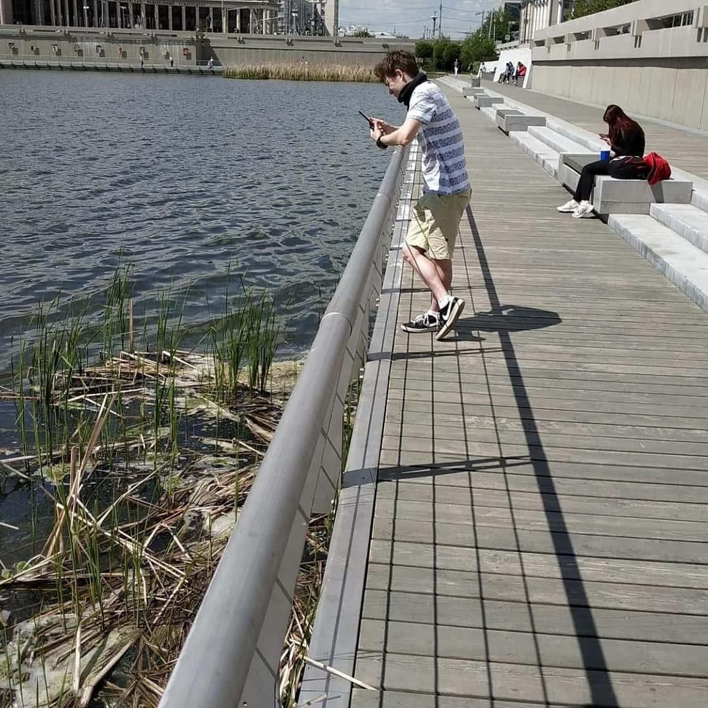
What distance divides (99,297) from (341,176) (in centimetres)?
1150

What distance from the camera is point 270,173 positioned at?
2203 centimetres

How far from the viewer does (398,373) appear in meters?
5.48

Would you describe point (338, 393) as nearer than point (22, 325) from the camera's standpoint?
Yes

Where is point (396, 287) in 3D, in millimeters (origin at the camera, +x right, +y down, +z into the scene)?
(343, -531, 7359)

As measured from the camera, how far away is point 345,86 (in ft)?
243

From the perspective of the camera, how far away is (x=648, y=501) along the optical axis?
3.94 metres

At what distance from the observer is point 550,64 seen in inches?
1906

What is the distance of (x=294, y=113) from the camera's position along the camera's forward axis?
4209cm

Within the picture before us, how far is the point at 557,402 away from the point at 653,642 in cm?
219

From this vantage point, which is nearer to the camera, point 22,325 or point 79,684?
point 79,684

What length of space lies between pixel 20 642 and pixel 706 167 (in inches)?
464

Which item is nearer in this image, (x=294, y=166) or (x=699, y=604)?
(x=699, y=604)

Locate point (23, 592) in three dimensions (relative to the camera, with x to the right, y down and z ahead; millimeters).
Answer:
(-1681, 1211, 4688)

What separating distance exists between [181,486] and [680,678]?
3.65 metres

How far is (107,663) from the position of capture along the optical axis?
13.1 ft

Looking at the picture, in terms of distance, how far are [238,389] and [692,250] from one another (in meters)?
4.34

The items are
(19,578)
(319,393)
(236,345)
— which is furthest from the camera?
(236,345)

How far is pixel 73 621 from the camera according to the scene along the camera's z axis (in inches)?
173

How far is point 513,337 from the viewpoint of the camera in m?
6.24

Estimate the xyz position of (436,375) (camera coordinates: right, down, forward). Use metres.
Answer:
(0.49, 0.13, 5.45)

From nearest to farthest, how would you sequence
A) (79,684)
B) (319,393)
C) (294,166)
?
1. (319,393)
2. (79,684)
3. (294,166)

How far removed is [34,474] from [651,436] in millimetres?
3921
